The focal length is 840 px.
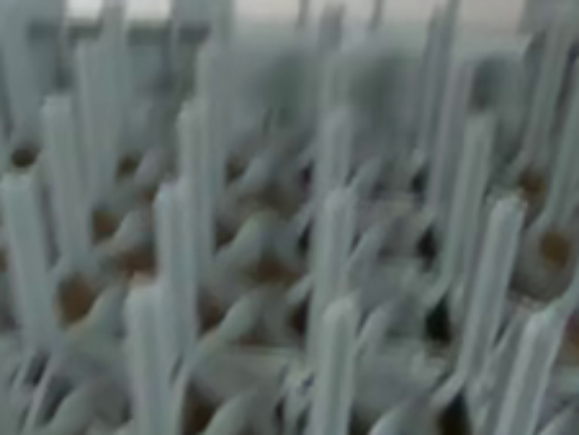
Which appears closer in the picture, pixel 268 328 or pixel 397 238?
pixel 268 328

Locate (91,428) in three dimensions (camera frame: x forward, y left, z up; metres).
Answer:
(0.293, 0.071, -0.075)

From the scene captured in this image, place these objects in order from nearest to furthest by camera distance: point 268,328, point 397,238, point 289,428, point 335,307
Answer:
point 335,307 → point 289,428 → point 268,328 → point 397,238

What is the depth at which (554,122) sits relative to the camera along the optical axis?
0.462 metres

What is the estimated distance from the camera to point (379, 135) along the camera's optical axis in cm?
46.1

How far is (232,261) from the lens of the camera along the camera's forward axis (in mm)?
375

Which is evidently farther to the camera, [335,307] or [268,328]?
[268,328]

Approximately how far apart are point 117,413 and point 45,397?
27 millimetres

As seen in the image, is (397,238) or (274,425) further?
(397,238)

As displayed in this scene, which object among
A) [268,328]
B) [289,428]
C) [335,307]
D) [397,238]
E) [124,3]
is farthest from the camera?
[124,3]

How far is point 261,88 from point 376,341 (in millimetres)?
188

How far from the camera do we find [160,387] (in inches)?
9.65

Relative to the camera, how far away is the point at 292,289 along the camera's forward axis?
0.353 metres

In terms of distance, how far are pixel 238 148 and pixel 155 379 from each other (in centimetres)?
22.2

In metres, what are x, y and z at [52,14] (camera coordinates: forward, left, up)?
(0.456, 0.133, 0.114)

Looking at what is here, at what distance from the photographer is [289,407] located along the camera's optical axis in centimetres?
30.1

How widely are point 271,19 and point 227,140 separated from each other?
0.244 ft

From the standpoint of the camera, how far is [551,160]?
1.480 ft

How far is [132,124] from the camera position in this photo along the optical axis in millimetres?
458

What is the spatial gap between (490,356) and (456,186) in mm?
101

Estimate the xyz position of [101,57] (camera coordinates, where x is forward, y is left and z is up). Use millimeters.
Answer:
(445, 102, 87)

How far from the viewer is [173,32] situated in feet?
1.512

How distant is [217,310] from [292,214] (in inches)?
2.74
